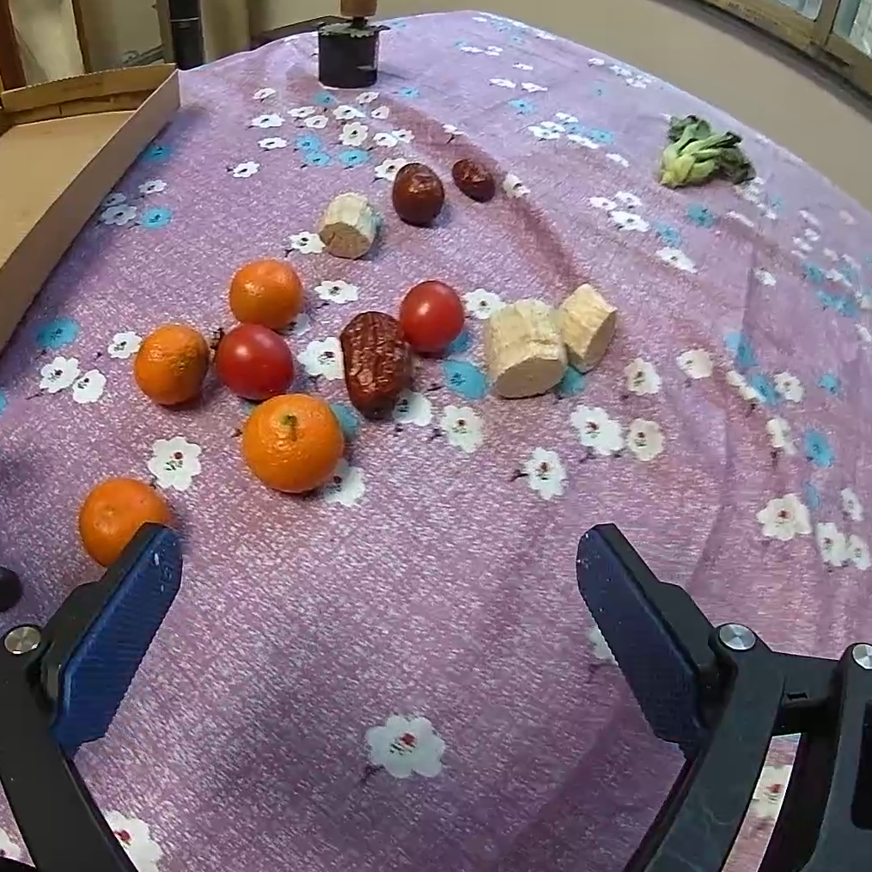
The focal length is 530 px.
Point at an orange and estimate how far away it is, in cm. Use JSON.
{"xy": [289, 439], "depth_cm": 17.6}
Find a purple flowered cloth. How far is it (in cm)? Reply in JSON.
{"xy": [381, 698], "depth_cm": 14.8}
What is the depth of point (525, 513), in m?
0.19
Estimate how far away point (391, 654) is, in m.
0.16
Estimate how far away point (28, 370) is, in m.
0.22
